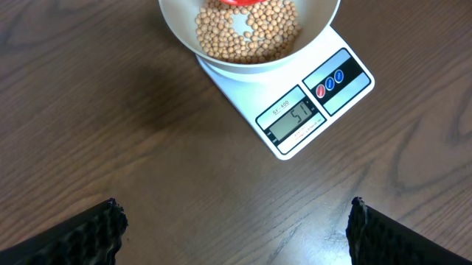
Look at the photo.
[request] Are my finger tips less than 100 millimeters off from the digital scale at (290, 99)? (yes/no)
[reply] No
